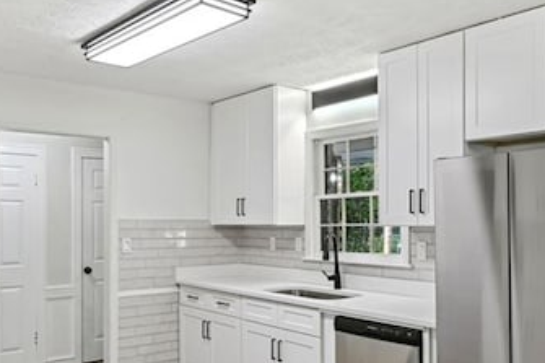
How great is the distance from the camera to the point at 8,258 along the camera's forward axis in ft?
18.3

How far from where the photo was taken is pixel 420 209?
3431 millimetres

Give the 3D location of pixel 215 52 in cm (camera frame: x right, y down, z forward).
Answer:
(-34, -78, 380)

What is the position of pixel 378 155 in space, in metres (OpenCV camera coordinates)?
(0.69, -0.16, 3.88)

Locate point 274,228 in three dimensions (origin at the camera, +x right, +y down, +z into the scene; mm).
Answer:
(19, 411, 5105)

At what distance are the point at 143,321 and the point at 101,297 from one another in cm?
138

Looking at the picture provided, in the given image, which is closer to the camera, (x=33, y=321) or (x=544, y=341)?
(x=544, y=341)

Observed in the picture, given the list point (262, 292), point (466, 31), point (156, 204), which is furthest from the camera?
point (156, 204)

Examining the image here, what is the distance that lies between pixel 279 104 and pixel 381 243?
4.32 feet

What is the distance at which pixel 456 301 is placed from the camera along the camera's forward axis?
8.50 ft

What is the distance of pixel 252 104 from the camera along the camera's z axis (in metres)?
4.83

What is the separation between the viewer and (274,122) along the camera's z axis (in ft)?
15.1

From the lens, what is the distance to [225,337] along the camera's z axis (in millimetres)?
4391

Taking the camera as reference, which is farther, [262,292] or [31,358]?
[31,358]

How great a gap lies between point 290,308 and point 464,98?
5.46 feet

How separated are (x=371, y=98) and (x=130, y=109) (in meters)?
1.95

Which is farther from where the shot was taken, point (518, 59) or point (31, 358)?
point (31, 358)

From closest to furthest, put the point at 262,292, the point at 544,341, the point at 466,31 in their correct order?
the point at 544,341
the point at 466,31
the point at 262,292

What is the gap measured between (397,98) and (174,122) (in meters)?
2.22

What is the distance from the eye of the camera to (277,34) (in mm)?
3419

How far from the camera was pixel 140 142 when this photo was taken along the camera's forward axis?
4.96m

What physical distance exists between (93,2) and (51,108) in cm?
177

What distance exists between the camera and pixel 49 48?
374 cm
